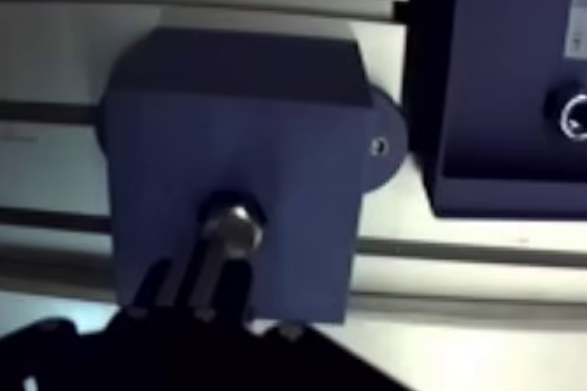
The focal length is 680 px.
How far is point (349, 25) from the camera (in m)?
0.24
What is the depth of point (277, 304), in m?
0.21
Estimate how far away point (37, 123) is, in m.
0.25
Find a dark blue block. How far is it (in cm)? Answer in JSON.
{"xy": [237, 107], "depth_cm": 17.9}
